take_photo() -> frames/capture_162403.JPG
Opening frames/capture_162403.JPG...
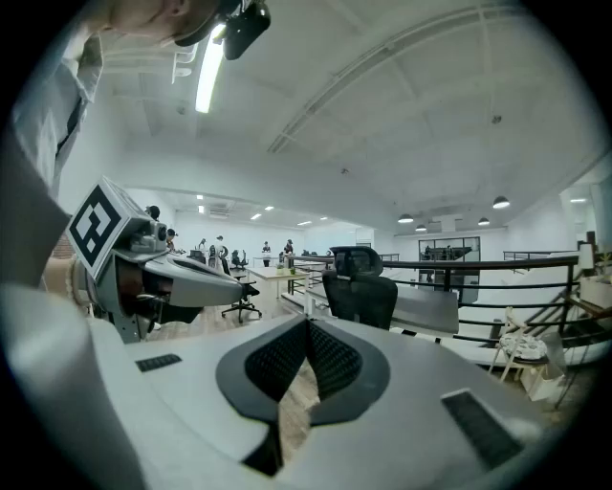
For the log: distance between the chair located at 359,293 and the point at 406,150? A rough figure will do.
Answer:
about 3.5 m
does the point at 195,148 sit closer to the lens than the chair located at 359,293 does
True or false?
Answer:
false
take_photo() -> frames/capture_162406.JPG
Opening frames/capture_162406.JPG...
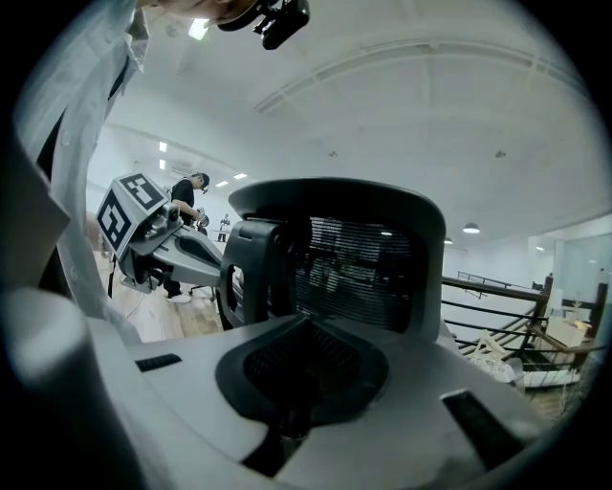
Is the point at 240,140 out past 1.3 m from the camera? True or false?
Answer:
true
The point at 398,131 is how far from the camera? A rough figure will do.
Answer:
about 2.0 m
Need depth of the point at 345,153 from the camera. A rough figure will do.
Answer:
about 3.0 m
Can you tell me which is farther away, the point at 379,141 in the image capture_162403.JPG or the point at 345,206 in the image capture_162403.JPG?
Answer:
the point at 345,206 in the image capture_162403.JPG
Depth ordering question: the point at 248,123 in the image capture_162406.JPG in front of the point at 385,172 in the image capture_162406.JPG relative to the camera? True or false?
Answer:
true
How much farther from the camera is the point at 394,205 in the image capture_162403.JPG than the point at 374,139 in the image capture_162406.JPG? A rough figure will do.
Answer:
2.5 m
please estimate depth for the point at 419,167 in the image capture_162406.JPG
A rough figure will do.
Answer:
about 2.6 m
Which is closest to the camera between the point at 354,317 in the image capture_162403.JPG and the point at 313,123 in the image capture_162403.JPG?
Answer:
the point at 354,317 in the image capture_162403.JPG
